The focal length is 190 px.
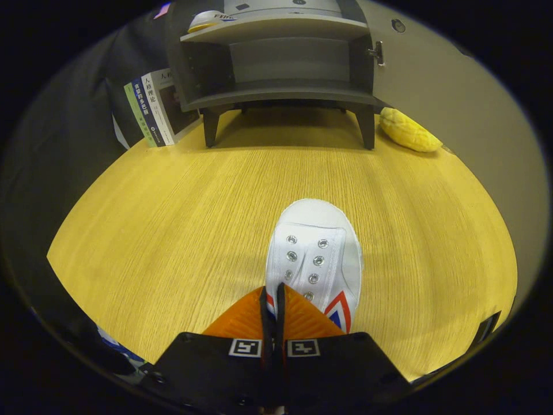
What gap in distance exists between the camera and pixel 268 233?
0.648 feet

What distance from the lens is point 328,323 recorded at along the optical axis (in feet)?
0.276

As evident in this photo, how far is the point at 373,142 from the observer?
27.7 cm

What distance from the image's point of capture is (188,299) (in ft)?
0.513

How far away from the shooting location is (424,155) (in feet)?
0.927

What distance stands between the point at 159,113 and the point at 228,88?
0.162m

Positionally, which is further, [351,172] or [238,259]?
[351,172]

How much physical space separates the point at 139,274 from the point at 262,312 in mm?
182

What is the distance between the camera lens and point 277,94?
0.761ft

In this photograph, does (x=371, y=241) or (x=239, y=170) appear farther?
(x=239, y=170)

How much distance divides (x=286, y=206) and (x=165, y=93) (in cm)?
39.1

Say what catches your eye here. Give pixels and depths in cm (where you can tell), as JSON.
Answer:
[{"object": "white canvas shoe", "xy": [315, 253], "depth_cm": 13.4}, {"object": "dark grey shoe cabinet", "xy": [277, 86]}, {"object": "metal latch", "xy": [377, 53]}, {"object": "wooden table", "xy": [162, 219], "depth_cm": 22.5}]

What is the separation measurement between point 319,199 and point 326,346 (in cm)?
18.5

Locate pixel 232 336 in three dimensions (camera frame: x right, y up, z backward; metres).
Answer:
(-0.023, -0.076, -0.074)

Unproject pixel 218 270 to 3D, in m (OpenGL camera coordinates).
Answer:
(-0.059, -0.072, -0.175)

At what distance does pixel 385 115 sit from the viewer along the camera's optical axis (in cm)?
29.4

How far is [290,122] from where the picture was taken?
1.256ft
